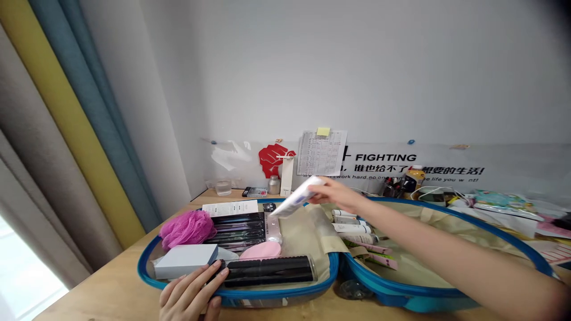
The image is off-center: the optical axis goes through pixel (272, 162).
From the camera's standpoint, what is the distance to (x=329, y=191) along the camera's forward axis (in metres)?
0.272

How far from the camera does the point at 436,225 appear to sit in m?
0.475

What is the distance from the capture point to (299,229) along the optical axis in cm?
39.3

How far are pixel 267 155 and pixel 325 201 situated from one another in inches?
18.40

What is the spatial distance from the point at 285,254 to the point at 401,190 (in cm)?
73.0

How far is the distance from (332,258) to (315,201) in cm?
14.0

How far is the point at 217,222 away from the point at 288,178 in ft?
1.335

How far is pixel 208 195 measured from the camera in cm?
78.3

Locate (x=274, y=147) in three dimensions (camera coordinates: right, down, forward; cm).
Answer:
(1.1, -10.5, 72.8)

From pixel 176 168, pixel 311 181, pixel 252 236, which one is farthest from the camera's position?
pixel 176 168

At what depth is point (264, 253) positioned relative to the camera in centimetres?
32.3

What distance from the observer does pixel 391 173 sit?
73.9cm

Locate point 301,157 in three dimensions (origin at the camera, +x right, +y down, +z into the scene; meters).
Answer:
(0.152, -0.041, 0.733)

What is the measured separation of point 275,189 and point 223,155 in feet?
1.296

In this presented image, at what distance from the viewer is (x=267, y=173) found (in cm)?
78.5

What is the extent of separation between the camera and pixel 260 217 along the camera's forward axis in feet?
1.534

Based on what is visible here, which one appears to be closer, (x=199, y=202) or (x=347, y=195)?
(x=347, y=195)

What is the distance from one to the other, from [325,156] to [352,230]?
43.4cm

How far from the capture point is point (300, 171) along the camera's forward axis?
2.515 feet

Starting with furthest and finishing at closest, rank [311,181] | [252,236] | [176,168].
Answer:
[176,168], [252,236], [311,181]

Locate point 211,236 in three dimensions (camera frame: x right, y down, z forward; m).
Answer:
(-0.175, 0.277, 0.400)

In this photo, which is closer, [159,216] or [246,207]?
[246,207]
